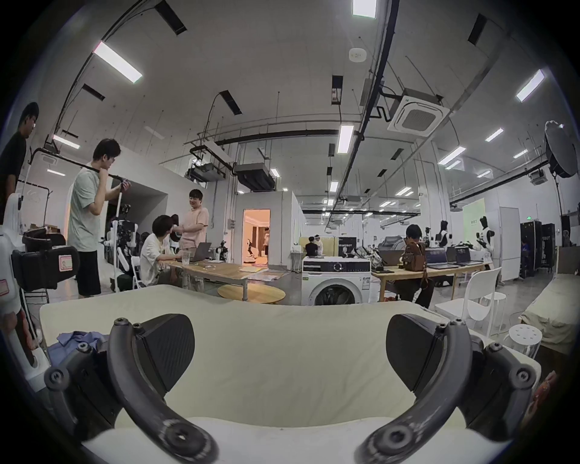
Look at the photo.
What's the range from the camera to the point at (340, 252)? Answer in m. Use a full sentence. The camera sees the point at (340, 252) at a depth of 7.434 metres.
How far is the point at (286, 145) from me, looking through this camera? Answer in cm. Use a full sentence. Seen from the camera, the point at (286, 145) lies at a depth of 640.1 centimetres.
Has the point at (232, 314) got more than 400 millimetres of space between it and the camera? Yes
